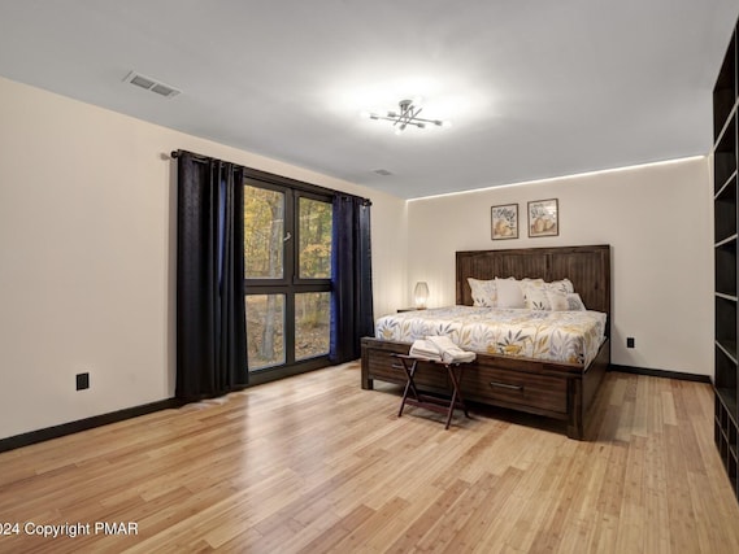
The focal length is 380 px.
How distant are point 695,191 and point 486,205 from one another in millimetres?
2271

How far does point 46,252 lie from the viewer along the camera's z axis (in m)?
2.66

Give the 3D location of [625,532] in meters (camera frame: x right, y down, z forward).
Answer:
(1.10, 1.09, 1.56)

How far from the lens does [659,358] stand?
3.95 metres

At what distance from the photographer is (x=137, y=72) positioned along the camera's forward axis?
2.36 metres

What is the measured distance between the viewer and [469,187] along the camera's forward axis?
5.20 metres

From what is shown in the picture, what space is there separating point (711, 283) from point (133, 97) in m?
5.35

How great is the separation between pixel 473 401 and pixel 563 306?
5.57 ft

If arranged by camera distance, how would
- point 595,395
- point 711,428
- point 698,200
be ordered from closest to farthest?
point 711,428
point 595,395
point 698,200

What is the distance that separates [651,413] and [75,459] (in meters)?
4.07

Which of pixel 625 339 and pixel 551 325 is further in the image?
pixel 625 339

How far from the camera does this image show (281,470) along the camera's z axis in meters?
2.17

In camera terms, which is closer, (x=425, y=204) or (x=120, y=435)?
(x=120, y=435)

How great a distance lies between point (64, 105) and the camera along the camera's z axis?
273cm

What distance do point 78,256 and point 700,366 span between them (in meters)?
5.67

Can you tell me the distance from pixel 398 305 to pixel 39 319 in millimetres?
4185

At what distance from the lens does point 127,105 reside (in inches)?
112

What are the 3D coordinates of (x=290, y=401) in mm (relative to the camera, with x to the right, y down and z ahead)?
(-693, 1103, 3374)

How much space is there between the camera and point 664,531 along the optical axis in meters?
1.56

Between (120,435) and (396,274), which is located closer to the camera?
(120,435)

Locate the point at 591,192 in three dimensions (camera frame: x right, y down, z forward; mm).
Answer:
(2643, -1002, 4349)

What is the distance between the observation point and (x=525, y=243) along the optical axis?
4839 millimetres

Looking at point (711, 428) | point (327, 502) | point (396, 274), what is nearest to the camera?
point (327, 502)
